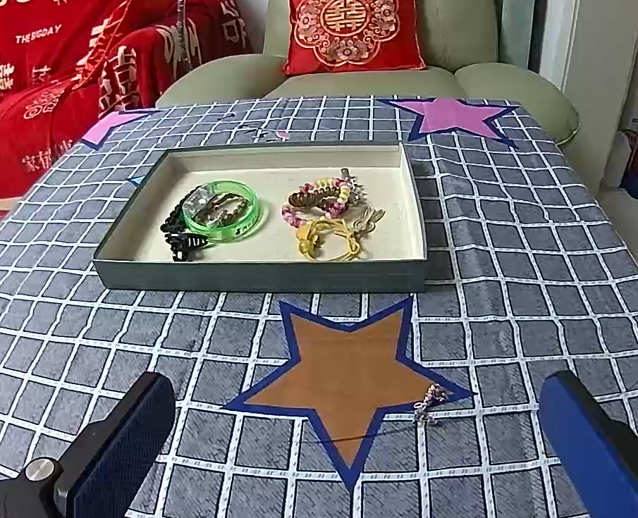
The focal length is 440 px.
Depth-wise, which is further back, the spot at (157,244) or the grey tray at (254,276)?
The spot at (157,244)
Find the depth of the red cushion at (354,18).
110.4 cm
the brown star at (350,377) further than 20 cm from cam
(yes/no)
Yes
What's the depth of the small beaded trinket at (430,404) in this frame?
26.9 cm
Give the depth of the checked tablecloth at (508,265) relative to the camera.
36.4 cm
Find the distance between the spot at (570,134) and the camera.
77.8 cm
